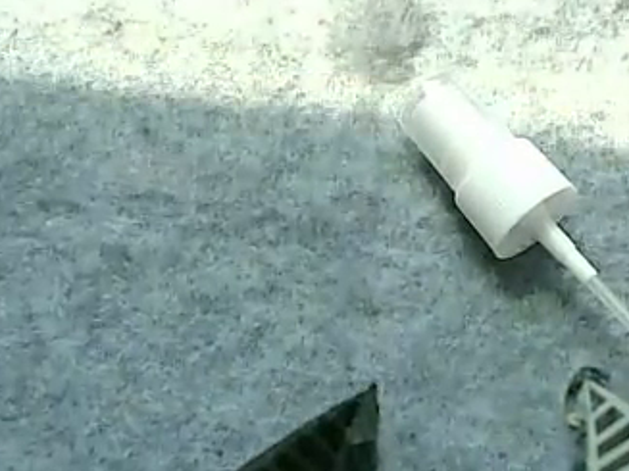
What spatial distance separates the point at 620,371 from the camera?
182 mm

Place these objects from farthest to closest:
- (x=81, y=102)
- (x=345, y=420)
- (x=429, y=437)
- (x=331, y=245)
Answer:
(x=81, y=102) → (x=331, y=245) → (x=429, y=437) → (x=345, y=420)

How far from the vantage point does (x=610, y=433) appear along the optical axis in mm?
115

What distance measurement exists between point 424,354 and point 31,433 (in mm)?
88

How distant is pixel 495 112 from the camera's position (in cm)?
21.0

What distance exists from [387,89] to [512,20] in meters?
0.04

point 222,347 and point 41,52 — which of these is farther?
point 41,52

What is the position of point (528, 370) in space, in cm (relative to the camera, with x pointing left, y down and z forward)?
(-4.7, 3.0, 18.6)

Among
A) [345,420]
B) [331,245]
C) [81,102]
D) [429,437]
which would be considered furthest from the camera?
[81,102]

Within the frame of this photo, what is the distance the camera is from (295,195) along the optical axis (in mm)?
210

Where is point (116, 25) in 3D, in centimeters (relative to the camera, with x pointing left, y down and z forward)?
(5.0, -5.4, 23.5)

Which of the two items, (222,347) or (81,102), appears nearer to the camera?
(222,347)

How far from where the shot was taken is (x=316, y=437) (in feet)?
0.41

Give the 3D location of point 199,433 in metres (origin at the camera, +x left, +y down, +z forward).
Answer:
(0.025, 0.043, 0.192)

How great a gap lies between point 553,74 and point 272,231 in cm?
7.9

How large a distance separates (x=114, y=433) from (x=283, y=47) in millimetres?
103

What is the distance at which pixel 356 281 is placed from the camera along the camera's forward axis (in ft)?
0.65

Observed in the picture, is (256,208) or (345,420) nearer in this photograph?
(345,420)

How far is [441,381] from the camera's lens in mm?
188

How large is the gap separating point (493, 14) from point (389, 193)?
0.06m

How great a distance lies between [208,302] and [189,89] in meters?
0.06

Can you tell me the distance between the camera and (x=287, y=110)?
219 mm

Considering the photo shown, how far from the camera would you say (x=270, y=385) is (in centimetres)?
19.3
